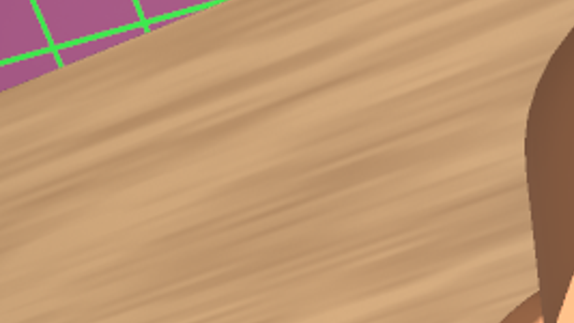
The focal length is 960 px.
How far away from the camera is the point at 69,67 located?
0.807 ft

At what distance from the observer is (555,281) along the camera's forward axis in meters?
0.14

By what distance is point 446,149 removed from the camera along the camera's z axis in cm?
23.5

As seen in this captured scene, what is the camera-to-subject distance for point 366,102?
0.769 ft

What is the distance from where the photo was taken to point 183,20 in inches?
9.29

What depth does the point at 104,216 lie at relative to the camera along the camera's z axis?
25.9 centimetres

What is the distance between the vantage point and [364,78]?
0.23m

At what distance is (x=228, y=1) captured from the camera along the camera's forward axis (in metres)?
0.23
